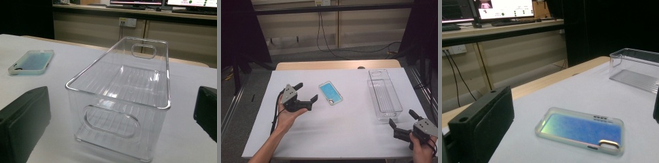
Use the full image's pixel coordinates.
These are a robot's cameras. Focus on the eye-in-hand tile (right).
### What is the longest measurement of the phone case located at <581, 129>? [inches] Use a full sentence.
Lengthwise, the phone case located at <581, 129> comes in at around 5.9 inches.

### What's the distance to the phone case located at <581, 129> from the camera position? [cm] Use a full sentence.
The estimated depth of the phone case located at <581, 129> from the camera is 25.9 centimetres.

